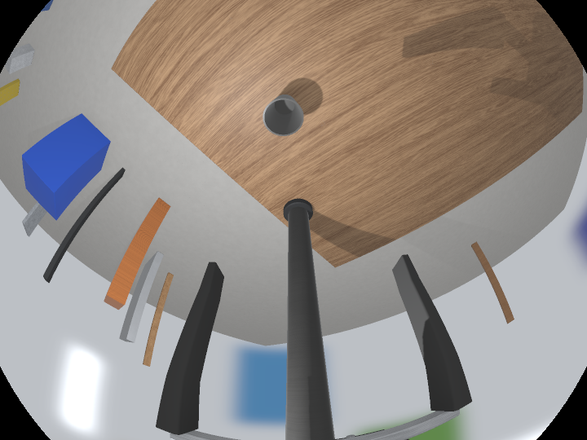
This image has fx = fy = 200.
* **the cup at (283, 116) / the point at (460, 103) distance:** 19.3 inches.
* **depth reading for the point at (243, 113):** 16.4 inches.
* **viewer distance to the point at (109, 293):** 31.7 inches.
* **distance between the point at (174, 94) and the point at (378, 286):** 115.3 inches.
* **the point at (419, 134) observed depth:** 17.5 inches.
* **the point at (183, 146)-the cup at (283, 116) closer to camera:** The cup at (283, 116).
